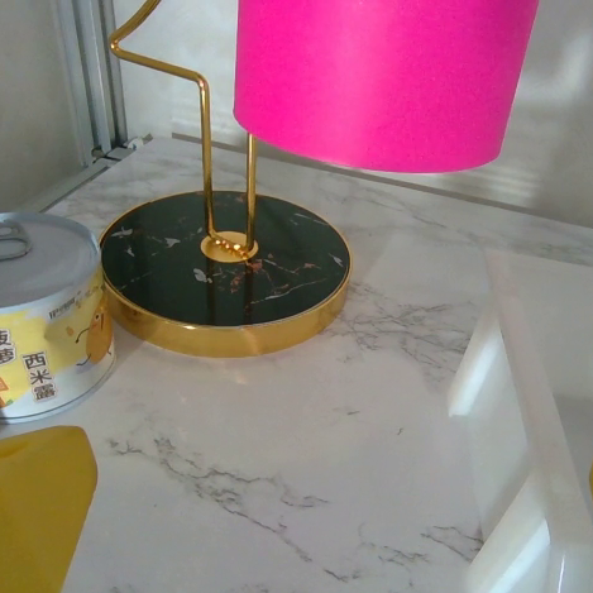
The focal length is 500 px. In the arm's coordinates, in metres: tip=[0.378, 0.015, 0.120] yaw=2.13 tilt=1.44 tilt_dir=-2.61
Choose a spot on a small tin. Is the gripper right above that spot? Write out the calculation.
Small tin: at (23, 321)
Spot straight below the gripper: below the picture
Error right in the picture ≈ -0.117 m
Error up in the picture ≈ 0.087 m
Picture right, in the arm's axes = (cos(yaw), sin(yaw)) = (cos(2.13), sin(2.13)) = (-0.531, 0.848)
Picture up, in the arm's axes = (-sin(yaw), cos(yaw)) = (-0.848, -0.531)
Move = error right * picture right + error up * picture up = -0.117 * (-0.531, 0.848) + 0.087 * (-0.848, -0.531) = (-0.012, -0.145) m
Goal = tip + move = (0.378, 0.015) + (-0.012, -0.145) = (0.366, -0.130) m
Distance to move = sqrt((-0.012)^2 + (-0.145)^2) = 0.145 m
Lined up (within 0.02 m)? 0.145 >= 0.02, so no
